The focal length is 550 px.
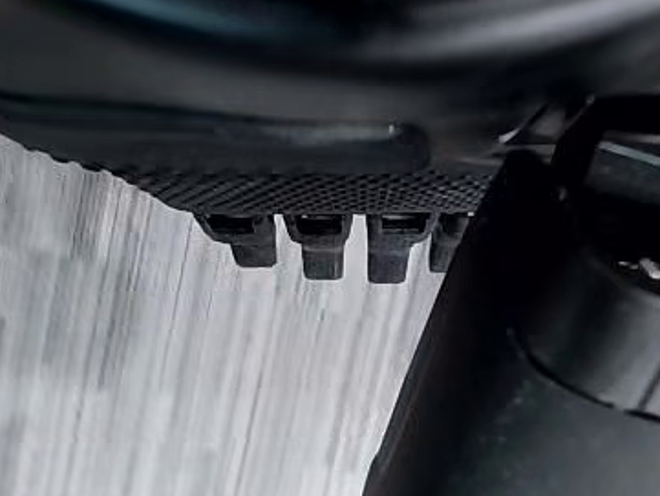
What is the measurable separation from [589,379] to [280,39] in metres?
0.047

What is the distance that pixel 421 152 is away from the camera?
0.226 ft

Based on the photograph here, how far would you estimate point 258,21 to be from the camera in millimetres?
54

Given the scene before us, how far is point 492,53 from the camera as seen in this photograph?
2.15 inches

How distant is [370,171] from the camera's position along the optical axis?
0.074 m

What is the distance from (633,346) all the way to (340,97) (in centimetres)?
4.0

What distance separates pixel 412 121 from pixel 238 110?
1.9cm

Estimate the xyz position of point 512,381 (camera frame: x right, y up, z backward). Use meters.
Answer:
(0.021, -0.016, -0.063)

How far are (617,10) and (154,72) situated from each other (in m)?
0.043

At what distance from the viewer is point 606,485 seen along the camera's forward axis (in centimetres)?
6.1

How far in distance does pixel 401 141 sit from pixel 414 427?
0.130 feet

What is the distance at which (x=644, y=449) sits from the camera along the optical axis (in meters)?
0.059

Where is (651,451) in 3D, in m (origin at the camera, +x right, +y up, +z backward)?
(0.036, -0.023, -0.059)

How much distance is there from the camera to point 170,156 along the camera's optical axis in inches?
2.78

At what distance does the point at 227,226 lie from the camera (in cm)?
14.7

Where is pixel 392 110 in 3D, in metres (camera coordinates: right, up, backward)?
(0.007, 0.014, -0.061)

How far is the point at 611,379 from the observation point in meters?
0.058
